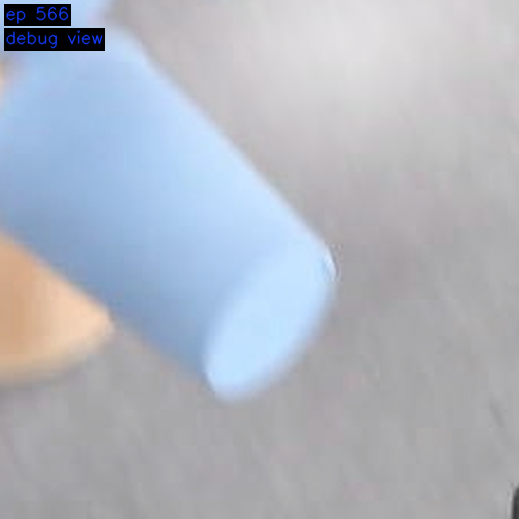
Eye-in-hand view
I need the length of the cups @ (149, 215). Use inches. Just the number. 5.1
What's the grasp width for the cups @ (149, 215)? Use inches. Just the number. 2.7
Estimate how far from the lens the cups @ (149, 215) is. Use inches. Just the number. 12.3
